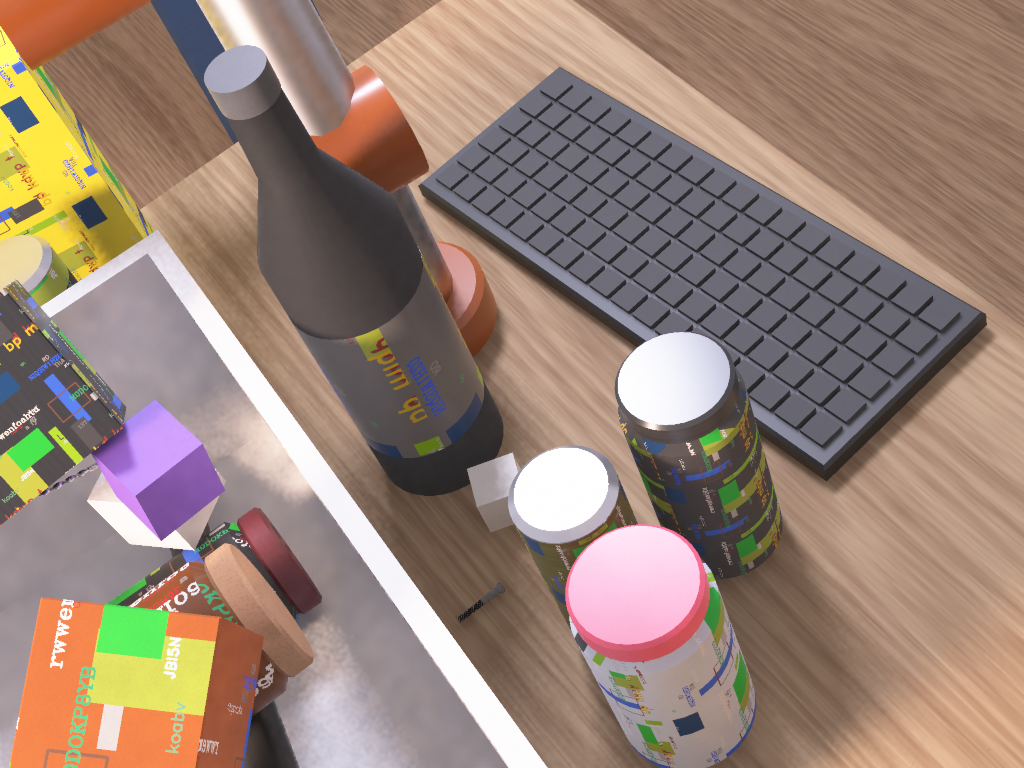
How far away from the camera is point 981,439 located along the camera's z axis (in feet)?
2.812

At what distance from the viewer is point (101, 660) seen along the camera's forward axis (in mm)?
645

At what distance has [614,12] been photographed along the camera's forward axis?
96.60 inches

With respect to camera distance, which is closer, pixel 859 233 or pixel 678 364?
pixel 678 364

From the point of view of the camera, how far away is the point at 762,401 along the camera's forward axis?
889 mm

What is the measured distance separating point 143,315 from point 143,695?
30.3cm

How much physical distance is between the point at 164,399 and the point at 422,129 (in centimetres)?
29.5

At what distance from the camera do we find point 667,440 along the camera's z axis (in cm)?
74.9

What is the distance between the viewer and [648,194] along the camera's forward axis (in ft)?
3.294

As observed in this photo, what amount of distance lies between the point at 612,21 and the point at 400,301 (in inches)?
67.54

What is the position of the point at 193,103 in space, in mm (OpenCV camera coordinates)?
(-510, -450, 2606)

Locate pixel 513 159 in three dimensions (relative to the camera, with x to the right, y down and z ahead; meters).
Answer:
(0.001, -0.146, 1.054)

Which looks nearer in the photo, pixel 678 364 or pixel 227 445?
pixel 678 364

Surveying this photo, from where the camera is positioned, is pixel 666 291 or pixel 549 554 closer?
pixel 549 554

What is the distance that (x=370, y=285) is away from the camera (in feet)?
2.611

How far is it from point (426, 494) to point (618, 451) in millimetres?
114

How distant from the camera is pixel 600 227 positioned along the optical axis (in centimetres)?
100.2
